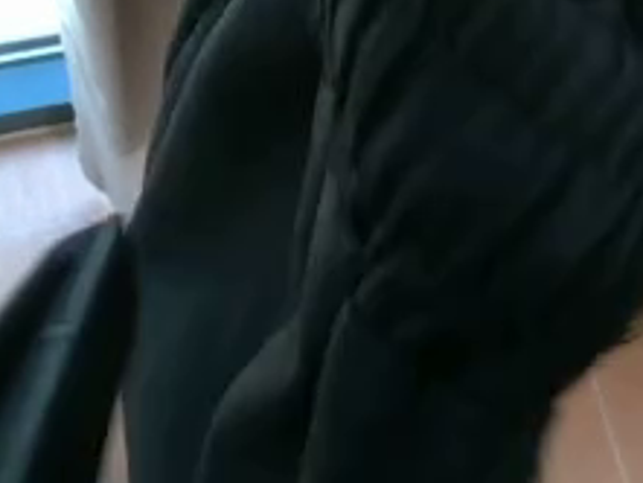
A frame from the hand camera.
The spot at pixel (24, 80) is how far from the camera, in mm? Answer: Approximately 1275 millimetres.
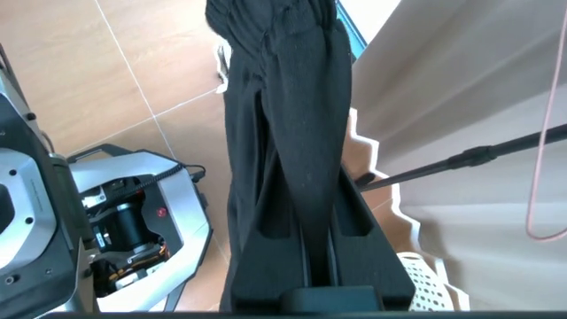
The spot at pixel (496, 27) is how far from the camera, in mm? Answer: Approximately 643 millimetres.
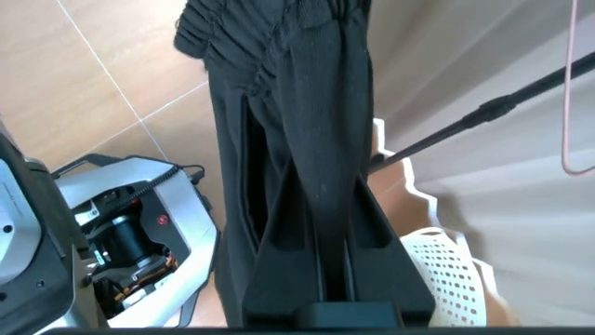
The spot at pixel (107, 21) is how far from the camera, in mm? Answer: Approximately 1234 millimetres.
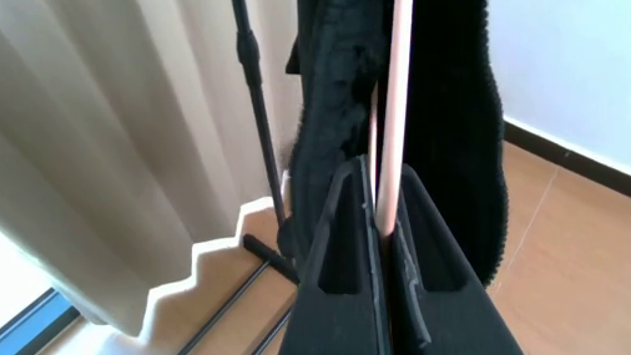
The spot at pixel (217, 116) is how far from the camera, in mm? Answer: Approximately 1004 millimetres.
